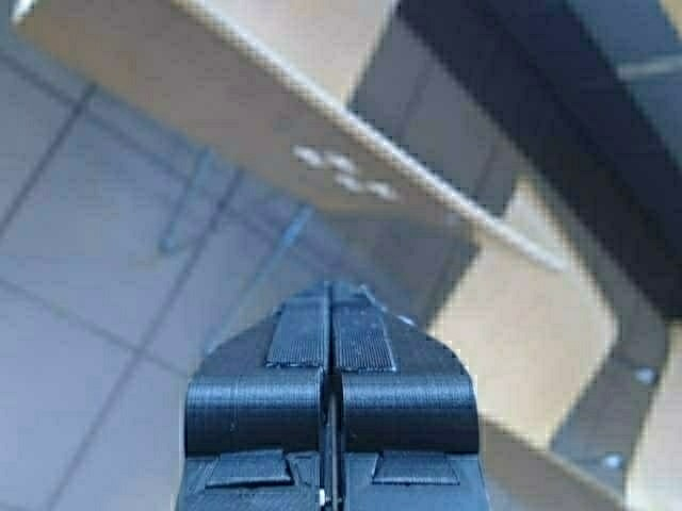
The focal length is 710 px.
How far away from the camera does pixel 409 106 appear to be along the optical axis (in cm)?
141.4

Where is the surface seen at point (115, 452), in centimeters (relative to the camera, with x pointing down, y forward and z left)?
(27.6, 107.8, 34.5)

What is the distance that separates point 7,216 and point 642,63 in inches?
50.16

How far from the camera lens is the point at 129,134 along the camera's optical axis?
107.0cm

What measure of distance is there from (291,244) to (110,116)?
0.377 m

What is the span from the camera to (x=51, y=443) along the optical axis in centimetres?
101.8

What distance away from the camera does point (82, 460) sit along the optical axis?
1.046m

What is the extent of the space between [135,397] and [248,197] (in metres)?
0.378

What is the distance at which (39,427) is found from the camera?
1.006 metres

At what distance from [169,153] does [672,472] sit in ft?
3.551

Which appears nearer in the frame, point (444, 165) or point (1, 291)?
point (1, 291)

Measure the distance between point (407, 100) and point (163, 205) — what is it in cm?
56.7

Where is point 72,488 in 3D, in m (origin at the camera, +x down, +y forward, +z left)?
(0.318, 1.040, 0.397)

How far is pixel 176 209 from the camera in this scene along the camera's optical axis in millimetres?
1121

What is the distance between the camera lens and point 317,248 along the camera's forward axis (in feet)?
4.244

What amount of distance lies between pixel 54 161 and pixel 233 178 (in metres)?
0.291

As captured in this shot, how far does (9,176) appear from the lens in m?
0.968

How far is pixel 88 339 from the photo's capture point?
104.4cm

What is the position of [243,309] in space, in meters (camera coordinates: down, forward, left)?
(0.060, 1.203, 0.166)

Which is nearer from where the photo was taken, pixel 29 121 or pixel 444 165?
pixel 29 121

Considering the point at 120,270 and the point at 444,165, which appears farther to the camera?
the point at 444,165
